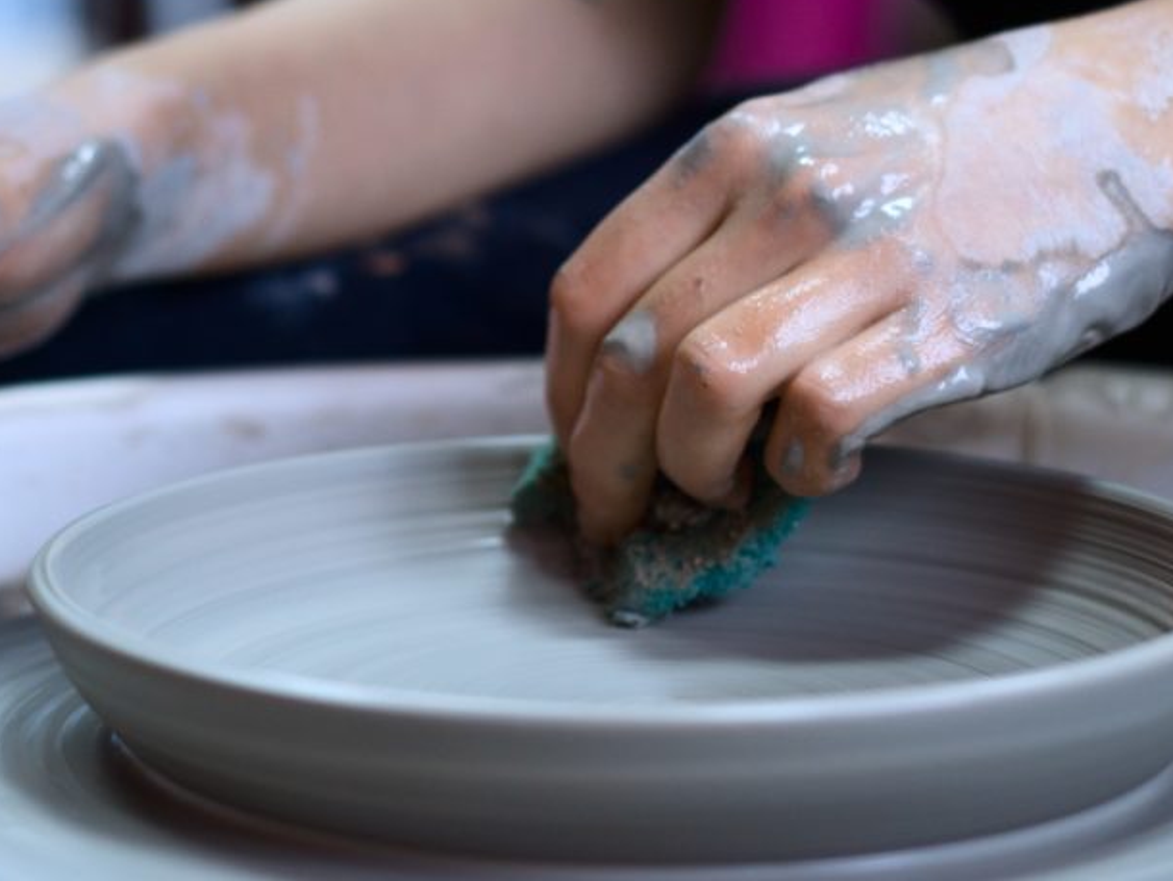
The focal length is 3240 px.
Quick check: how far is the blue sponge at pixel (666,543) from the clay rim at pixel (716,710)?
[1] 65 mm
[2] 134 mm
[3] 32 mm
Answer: [2]
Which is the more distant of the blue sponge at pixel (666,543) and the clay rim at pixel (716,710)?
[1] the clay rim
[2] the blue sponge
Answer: [2]
